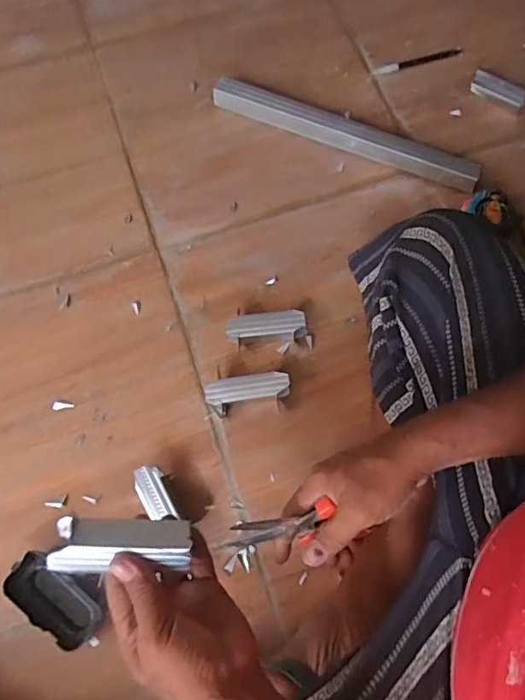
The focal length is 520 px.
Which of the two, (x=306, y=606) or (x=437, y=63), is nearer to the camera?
(x=306, y=606)

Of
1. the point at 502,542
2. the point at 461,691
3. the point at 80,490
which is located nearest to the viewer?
the point at 461,691

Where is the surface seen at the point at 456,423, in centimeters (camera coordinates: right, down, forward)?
(16.3, 6.2, 42.3)

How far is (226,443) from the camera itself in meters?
0.641

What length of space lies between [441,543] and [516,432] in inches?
4.68

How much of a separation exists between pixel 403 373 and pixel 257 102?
0.486m

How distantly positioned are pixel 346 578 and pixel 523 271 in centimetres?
36.6

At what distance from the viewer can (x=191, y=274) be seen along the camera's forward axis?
0.722m

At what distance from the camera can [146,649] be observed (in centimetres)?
39.6

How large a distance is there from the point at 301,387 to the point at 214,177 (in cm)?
34.5

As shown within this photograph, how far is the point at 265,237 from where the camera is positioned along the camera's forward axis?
0.728 metres

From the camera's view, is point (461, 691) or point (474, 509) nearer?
point (461, 691)

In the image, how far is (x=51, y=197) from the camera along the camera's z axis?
0.775 meters

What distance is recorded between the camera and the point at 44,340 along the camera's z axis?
70.6 centimetres

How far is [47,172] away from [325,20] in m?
0.495

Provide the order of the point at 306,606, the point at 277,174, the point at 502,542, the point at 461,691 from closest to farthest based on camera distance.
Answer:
the point at 461,691 → the point at 502,542 → the point at 306,606 → the point at 277,174

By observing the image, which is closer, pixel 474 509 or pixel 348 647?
pixel 474 509

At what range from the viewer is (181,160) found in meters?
0.792

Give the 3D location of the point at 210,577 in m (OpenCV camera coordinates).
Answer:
(-0.043, 0.199, 0.467)

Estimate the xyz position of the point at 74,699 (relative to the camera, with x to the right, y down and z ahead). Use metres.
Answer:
(-0.194, 0.366, 0.577)

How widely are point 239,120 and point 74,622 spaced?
0.695 m

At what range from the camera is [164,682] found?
0.389 meters

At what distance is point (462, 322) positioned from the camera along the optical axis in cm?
50.1
